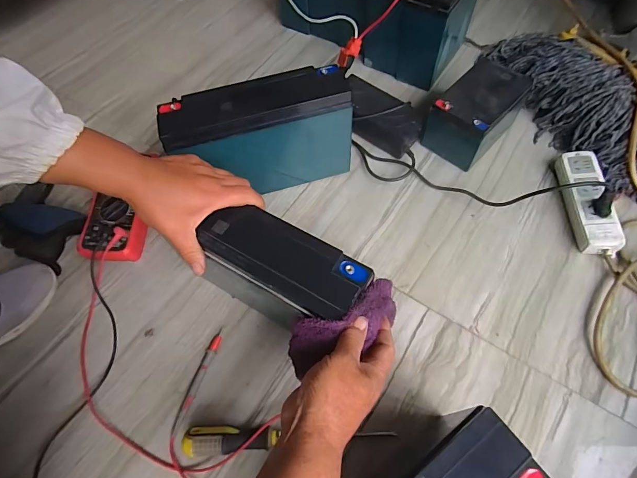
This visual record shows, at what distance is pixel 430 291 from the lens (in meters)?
0.54

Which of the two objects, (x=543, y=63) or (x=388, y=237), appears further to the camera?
(x=543, y=63)

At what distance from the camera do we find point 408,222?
59.9cm

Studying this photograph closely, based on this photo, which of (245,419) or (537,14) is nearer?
(245,419)

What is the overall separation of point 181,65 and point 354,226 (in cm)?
57.9

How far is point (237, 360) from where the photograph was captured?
0.51 m

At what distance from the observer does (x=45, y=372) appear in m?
0.52

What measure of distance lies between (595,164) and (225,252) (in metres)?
0.59

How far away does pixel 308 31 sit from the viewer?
848 mm

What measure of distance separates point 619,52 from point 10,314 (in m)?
1.10

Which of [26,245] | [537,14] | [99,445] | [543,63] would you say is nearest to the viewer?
[99,445]

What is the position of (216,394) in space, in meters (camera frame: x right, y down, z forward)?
(-0.134, 0.204, 0.490)

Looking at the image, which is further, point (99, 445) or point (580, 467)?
point (99, 445)

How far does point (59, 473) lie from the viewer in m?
0.46

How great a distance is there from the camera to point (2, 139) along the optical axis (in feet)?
0.94

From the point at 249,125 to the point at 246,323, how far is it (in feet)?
0.91

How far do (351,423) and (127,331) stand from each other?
0.39 m

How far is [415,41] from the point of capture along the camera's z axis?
0.69m

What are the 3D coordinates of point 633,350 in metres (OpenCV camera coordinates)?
(0.421, 0.149, 0.489)

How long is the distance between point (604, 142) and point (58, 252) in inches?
35.57

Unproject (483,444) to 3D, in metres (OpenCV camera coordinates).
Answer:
(0.133, 0.166, 0.299)

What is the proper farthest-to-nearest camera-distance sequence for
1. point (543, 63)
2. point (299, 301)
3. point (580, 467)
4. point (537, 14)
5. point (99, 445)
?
point (537, 14) > point (543, 63) > point (99, 445) > point (580, 467) > point (299, 301)

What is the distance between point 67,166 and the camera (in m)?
0.33
